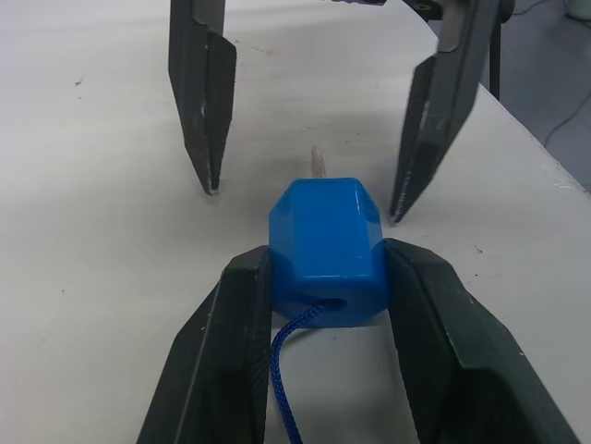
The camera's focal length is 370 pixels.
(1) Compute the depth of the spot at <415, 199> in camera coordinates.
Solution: 10.8 centimeters
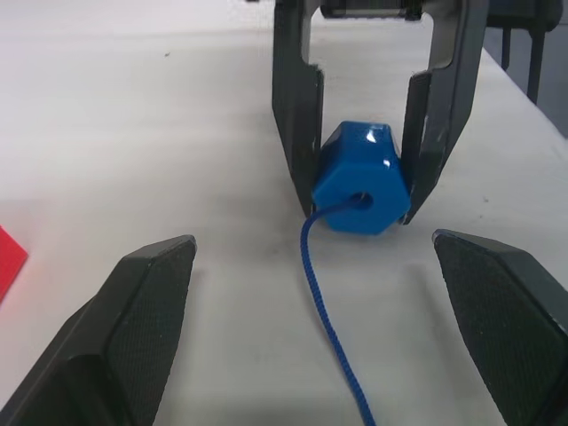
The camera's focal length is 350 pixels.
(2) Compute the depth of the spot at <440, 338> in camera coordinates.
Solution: 9.7 centimeters
